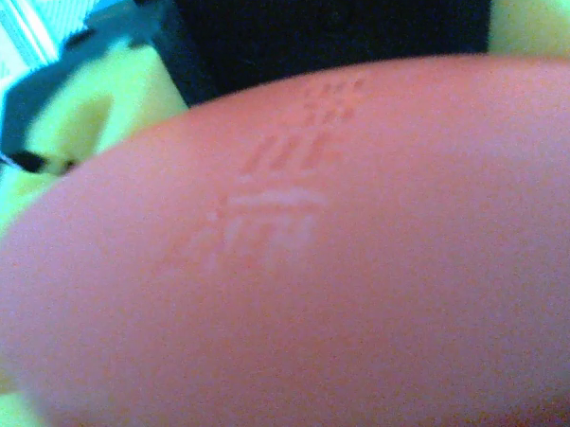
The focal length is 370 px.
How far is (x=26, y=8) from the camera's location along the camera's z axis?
2.019 feet

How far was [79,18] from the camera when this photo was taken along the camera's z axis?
63.4 centimetres

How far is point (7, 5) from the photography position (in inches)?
23.81

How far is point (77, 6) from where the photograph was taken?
62.6 centimetres

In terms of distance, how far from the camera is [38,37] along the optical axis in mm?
639

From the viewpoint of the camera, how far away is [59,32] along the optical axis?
65.7cm

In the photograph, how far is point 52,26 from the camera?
25.66 inches
